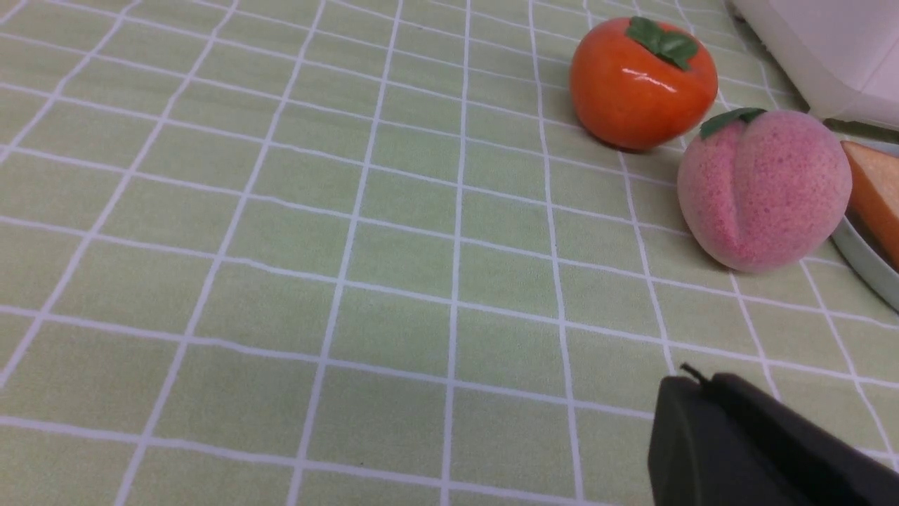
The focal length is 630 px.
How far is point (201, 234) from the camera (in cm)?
25.7
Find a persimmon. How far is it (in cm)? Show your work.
Pixel: (642, 80)
Endpoints: (571, 65), (712, 105)
Size in pixels = √((712 − 571)² + (105 − 65)²) = 147 px
Actual size ≈ 8.2 cm
Depth = focal length × actual size ÷ size in pixels = 630 × 8.2 ÷ 147 = 35.1 cm
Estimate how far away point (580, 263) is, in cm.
29.9
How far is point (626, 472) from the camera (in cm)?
22.7
